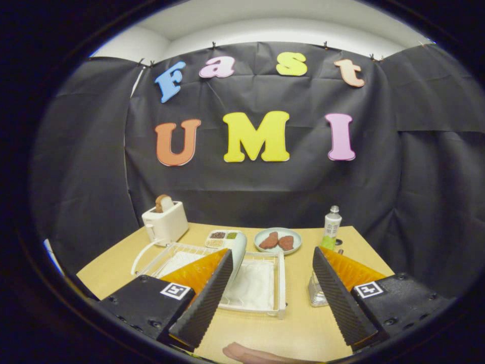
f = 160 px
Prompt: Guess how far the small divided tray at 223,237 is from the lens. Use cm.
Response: Around 65.7 centimeters.

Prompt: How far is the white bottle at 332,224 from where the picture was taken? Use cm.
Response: Around 47.4 centimeters.

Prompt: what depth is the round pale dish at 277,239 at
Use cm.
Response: Around 61.6 centimeters.

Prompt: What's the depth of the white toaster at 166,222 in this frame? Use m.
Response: Around 0.572 meters.

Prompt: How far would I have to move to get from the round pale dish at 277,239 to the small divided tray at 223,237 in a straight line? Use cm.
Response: Around 23.1 centimeters.

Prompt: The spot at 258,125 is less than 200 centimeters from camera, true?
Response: Yes.

